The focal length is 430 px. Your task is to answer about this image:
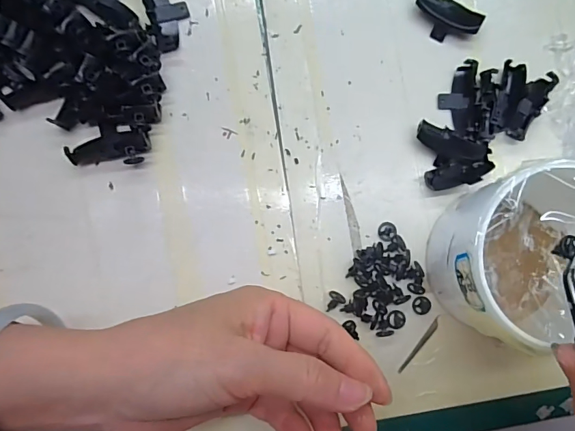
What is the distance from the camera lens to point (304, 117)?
25.6 centimetres

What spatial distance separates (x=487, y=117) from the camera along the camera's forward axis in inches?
9.57

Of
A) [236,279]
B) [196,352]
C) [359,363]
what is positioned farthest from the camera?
[236,279]

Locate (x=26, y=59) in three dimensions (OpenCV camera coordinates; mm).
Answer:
(-134, -80, 251)

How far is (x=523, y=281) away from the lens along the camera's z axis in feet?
0.57

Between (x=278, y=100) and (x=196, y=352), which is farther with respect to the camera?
(x=278, y=100)

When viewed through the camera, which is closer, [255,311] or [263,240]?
[255,311]

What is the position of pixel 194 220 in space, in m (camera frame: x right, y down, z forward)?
(-0.051, 0.004, 0.251)

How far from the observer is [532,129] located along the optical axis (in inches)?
9.94

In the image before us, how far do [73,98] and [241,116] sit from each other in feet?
0.28

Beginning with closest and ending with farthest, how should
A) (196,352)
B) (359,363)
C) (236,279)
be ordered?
(196,352)
(359,363)
(236,279)

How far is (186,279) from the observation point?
0.25 meters

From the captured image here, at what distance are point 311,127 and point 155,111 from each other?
85mm

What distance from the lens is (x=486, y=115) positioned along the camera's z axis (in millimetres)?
243

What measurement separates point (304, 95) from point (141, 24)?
97mm

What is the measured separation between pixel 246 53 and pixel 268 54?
12 millimetres

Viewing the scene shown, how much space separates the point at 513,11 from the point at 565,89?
58 mm

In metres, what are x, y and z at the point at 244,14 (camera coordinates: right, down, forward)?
(-0.023, -0.115, 0.265)

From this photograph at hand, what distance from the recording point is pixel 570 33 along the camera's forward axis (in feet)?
0.84

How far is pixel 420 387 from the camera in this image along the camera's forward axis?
0.23 m

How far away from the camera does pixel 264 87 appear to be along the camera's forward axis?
0.26m

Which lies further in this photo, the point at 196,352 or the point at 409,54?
the point at 409,54
